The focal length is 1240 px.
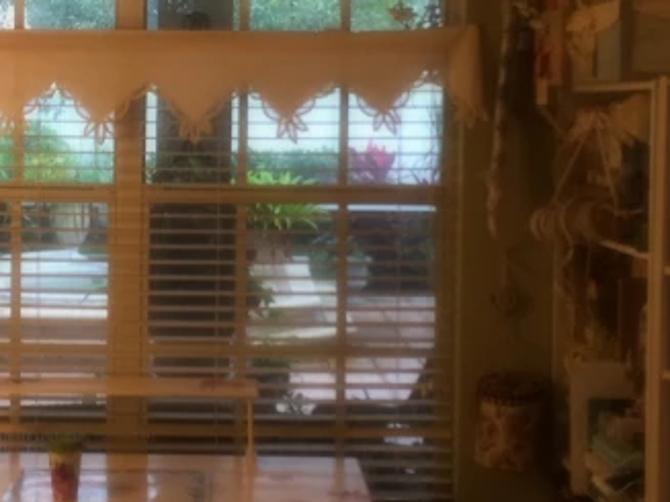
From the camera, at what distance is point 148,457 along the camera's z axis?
343 centimetres

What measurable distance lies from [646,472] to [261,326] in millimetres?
1187

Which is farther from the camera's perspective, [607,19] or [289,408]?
[289,408]

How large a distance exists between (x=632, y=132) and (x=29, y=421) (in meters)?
1.81

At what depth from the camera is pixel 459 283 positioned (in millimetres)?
3518

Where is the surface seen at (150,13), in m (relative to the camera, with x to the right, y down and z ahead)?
(-0.52, -0.67, 3.43)

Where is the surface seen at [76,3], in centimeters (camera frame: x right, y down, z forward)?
(-72, -69, 340)

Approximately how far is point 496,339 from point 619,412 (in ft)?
1.56

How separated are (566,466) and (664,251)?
92cm

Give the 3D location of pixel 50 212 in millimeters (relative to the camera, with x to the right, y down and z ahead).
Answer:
(-800, -107, 3445)

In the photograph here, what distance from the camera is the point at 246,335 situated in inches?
139

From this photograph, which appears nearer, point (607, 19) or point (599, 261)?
point (607, 19)

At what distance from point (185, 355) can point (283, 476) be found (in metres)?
0.45

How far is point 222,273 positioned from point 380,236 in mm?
455

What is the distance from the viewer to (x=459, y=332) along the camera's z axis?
353 centimetres

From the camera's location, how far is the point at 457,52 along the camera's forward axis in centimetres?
335

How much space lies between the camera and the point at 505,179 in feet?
11.3

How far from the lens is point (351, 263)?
3538 mm

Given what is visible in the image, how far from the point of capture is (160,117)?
3.45 m

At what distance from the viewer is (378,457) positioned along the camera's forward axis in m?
3.63

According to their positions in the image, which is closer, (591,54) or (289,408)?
(591,54)
